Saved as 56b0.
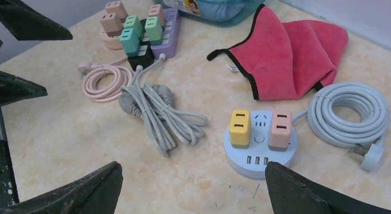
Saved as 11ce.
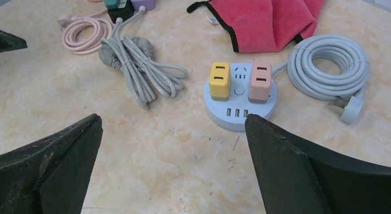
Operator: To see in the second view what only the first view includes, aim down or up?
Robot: up
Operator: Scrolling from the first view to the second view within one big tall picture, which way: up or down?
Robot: down
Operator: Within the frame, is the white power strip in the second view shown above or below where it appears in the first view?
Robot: above
